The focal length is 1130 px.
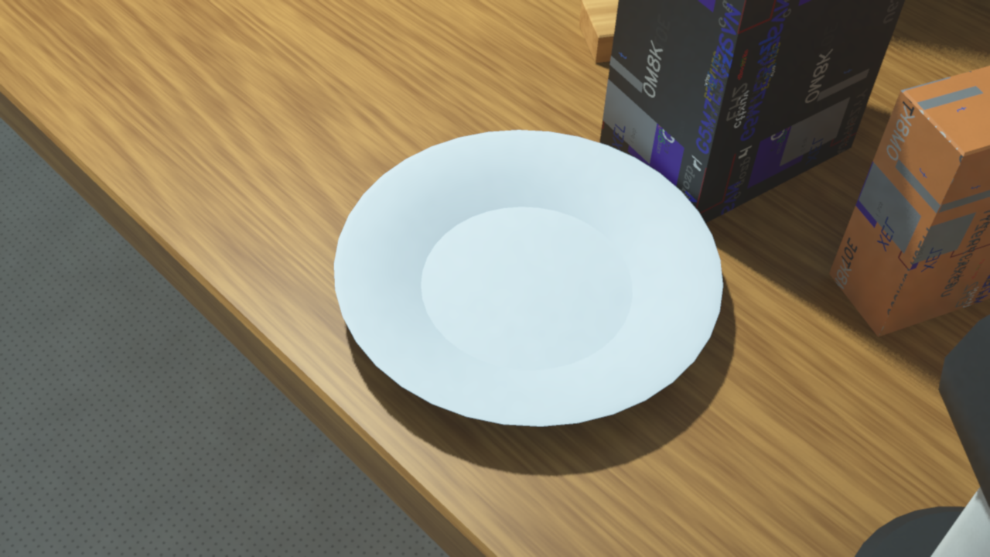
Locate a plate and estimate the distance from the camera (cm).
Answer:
(528, 278), 44.4 cm

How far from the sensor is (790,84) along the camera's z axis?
17.11 inches

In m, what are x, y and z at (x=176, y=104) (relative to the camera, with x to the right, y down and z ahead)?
(-0.143, -0.078, 0.510)

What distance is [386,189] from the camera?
0.456 metres

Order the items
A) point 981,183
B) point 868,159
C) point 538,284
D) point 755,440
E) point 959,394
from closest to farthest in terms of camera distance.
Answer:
point 959,394, point 981,183, point 755,440, point 538,284, point 868,159

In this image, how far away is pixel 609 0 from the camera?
541 millimetres

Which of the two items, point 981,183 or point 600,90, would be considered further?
point 600,90

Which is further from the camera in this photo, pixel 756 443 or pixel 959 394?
pixel 756 443

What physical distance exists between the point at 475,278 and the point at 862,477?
160 millimetres

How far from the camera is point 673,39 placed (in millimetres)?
423

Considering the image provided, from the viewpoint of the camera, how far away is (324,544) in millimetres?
1113

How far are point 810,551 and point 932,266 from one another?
114 mm

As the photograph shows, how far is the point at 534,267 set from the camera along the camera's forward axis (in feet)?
1.470

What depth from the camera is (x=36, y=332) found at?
4.164 feet

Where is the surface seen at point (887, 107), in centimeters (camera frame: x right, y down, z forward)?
(18.1, -7.9, 52.2)

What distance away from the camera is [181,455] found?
1.173 m

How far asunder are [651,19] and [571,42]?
4.70 inches

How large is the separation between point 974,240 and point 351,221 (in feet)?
0.758
